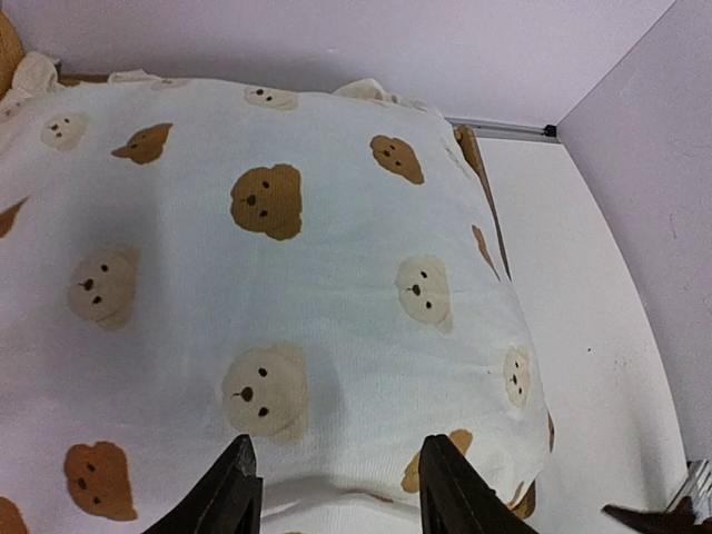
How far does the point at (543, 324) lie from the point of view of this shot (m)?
~0.443 m
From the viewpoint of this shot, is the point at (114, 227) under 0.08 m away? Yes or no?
No
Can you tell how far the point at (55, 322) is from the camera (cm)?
~12.8 cm
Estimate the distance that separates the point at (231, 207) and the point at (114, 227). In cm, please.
~5.8 cm
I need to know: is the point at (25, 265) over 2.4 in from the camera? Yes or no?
Yes
